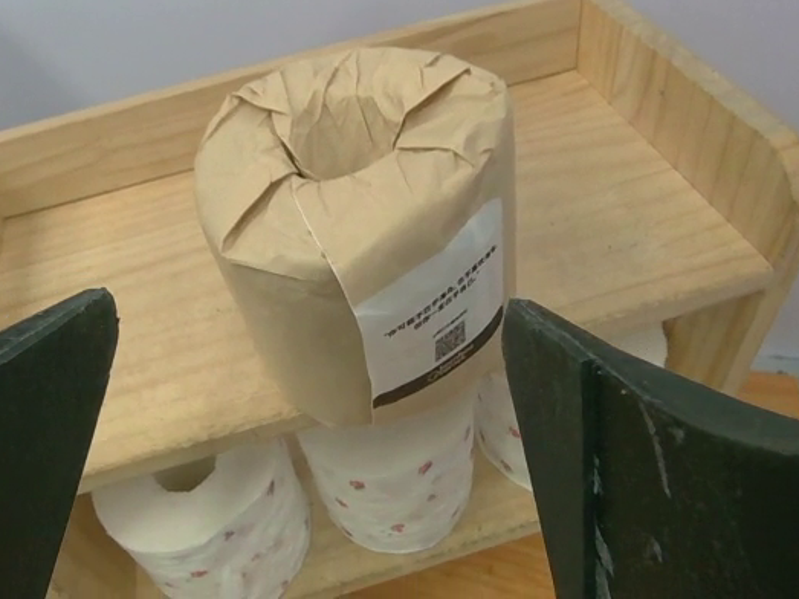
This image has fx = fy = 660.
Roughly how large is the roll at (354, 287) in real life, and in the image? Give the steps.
Actual size ≈ 13.7 cm
Edge pixels: (354, 51), (354, 424)
Size in the image = 424 − 51 = 373 px
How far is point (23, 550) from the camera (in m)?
0.107
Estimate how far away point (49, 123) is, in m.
0.372
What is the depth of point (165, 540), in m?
0.347
